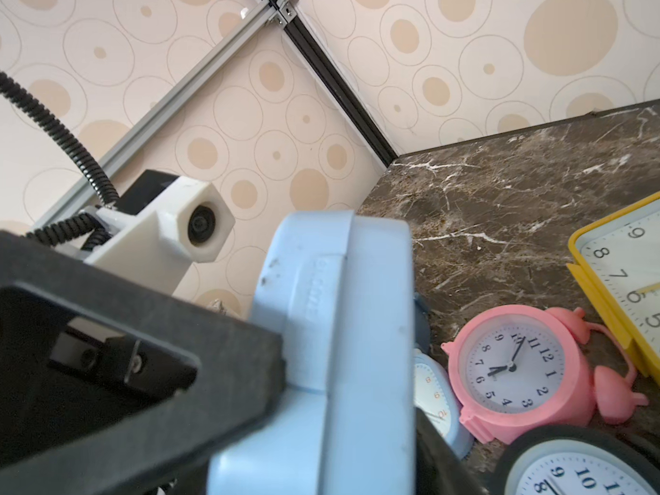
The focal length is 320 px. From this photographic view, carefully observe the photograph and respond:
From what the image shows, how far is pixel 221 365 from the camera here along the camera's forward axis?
0.208 ft

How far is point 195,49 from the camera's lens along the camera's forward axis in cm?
62.2

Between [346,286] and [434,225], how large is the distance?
18.83 inches

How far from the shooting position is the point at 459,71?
0.559 meters

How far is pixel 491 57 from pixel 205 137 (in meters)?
0.531

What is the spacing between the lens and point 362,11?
0.586 meters

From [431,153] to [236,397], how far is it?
697mm

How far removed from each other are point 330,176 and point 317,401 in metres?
0.752

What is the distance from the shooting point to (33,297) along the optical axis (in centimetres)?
7.4

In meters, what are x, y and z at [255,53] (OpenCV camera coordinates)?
(-0.160, -0.386, 0.677)

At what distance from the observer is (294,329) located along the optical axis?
0.238 feet

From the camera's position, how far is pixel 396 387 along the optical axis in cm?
6.8

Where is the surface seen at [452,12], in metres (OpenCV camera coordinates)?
(0.189, -0.338, 0.495)

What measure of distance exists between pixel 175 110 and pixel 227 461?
2.154 ft

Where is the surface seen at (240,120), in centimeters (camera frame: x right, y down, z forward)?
(-19.2, -25.1, 67.5)

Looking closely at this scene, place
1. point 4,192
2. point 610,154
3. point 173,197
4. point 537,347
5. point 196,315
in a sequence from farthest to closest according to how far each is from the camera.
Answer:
1. point 4,192
2. point 610,154
3. point 537,347
4. point 173,197
5. point 196,315

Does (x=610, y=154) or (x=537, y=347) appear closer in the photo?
(x=537, y=347)

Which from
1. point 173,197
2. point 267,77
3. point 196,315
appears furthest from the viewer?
point 267,77

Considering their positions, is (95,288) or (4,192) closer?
(95,288)

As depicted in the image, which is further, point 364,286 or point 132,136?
point 132,136

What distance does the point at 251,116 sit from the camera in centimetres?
68.6

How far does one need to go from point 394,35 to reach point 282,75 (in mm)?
256

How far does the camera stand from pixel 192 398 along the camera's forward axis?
61 mm
